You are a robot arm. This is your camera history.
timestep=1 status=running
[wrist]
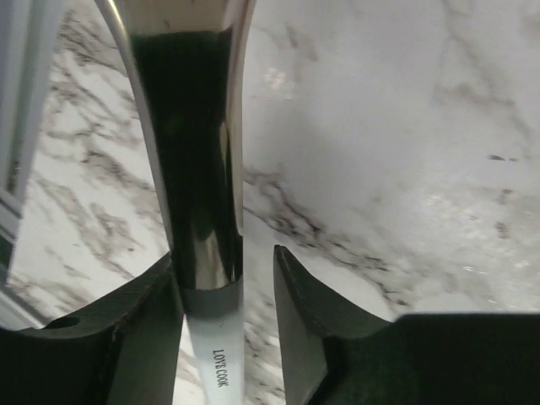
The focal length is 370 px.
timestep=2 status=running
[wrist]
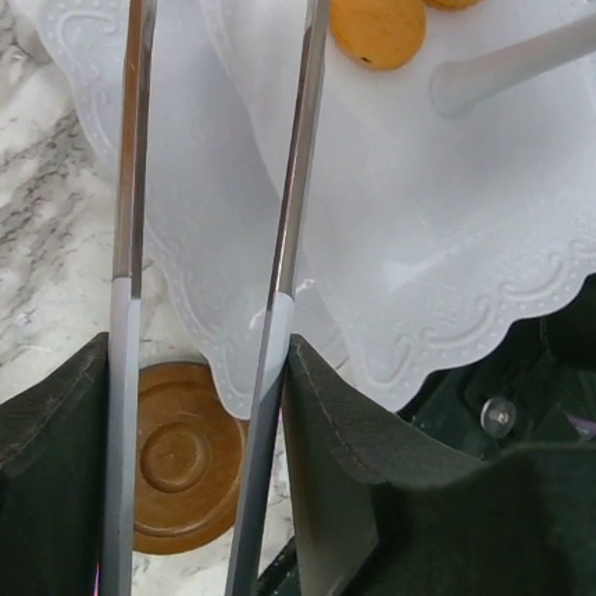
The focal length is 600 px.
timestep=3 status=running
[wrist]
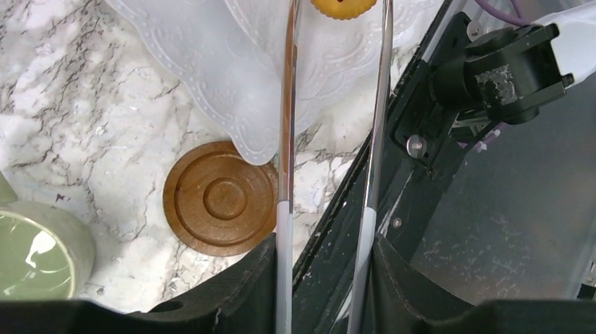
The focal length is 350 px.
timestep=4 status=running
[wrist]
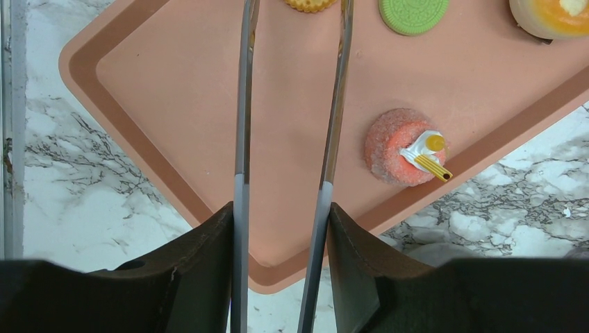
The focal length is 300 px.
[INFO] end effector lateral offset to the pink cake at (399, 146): Right 7.4 cm.
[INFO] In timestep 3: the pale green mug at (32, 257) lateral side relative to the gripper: Left.
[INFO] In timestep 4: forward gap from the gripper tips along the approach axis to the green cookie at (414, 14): 12.3 cm.
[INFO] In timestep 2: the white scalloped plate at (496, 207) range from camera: 24.8 cm.
